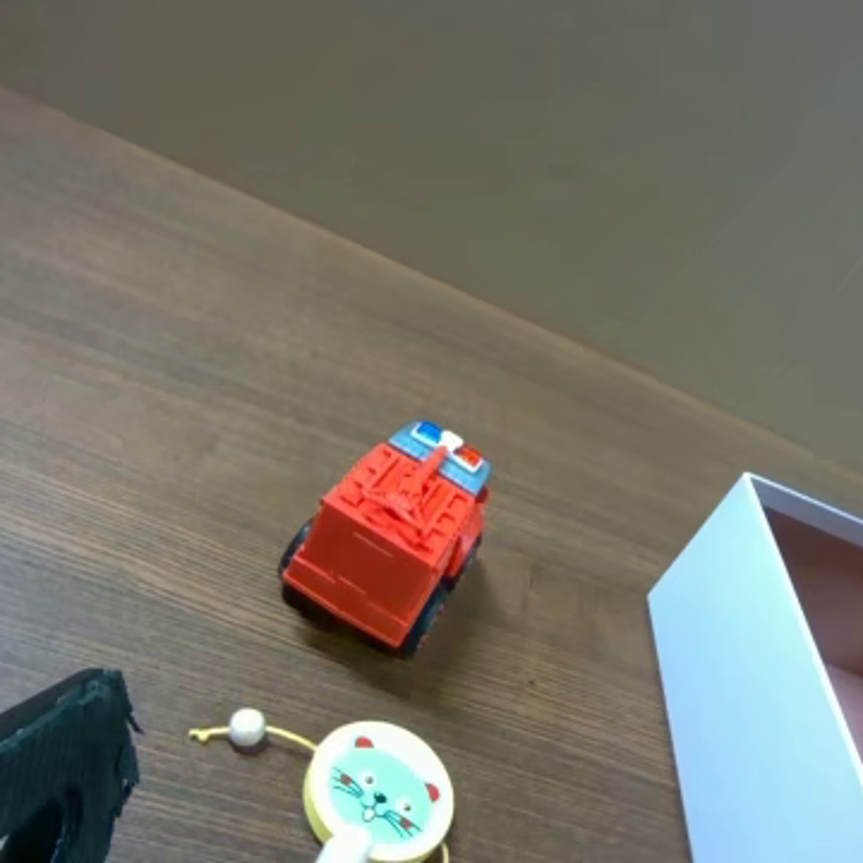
How far away from the fingertips is the red toy truck? Use a full sentence.
Answer: From the fingertips, the distance to the red toy truck comes to 18.0 cm.
How far forward of the tool tip is the small round yellow toy, along the tool axis? Use a full sentence.
Answer: The fingertips would come level with the small round yellow toy after a forward move of 10.9 cm.
In the end effector frame, what up/down move lines me up with the small round yellow toy? Use a full sentence.
Answer: The gripper's vertical error to the small round yellow toy, expressed in its own frame, is 14.4 cm down.
gripper to the small round yellow toy: go left or go right? Use a full sentence.
Answer: To grasp the small round yellow toy, the jaws have to slide left.
